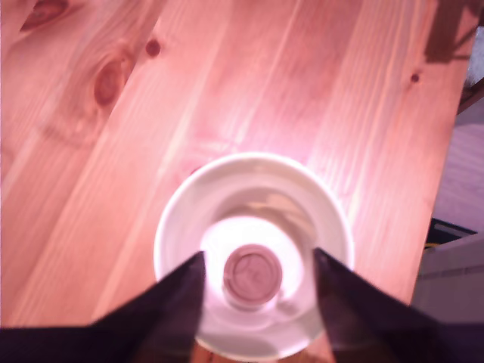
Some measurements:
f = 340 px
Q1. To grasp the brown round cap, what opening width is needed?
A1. 3.4 cm

